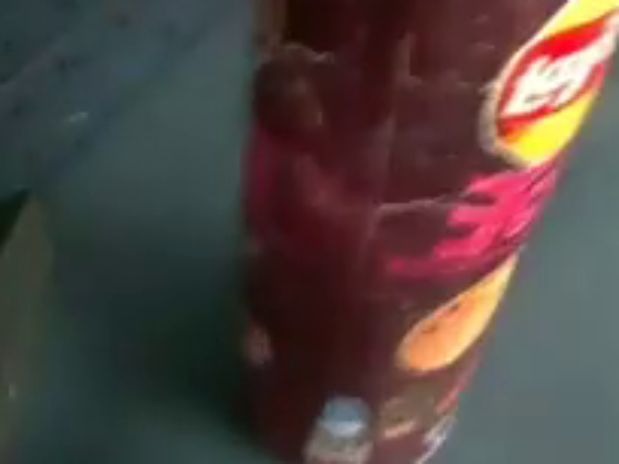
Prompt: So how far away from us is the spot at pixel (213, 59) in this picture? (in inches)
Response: ~14.8 inches

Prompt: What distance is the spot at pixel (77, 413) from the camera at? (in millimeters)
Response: ~286 millimeters

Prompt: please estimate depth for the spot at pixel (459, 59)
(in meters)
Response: ~0.147 meters

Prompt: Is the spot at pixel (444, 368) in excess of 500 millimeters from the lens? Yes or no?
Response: No

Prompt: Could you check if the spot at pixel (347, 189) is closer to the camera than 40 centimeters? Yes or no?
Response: Yes

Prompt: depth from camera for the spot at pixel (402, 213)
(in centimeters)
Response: ~17.7 centimeters

